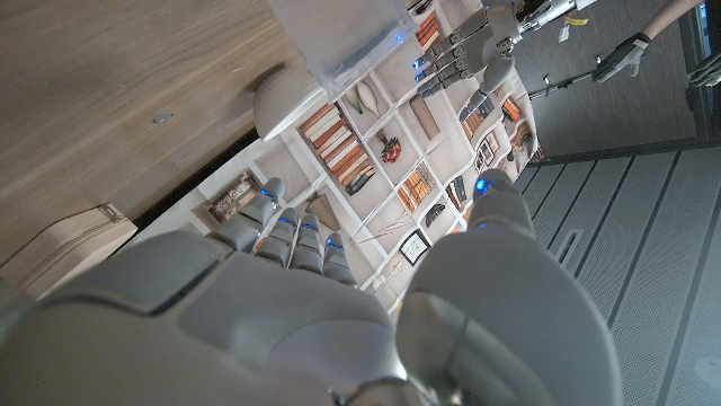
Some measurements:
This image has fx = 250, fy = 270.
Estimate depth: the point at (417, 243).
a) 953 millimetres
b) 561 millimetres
a)
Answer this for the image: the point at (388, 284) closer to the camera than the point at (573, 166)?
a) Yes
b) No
a)
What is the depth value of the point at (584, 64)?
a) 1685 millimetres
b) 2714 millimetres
a)
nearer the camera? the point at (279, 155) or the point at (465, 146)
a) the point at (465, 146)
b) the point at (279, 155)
b)
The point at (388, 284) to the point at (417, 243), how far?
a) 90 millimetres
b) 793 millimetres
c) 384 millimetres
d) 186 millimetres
d)
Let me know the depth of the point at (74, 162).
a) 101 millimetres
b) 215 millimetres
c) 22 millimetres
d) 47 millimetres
b)
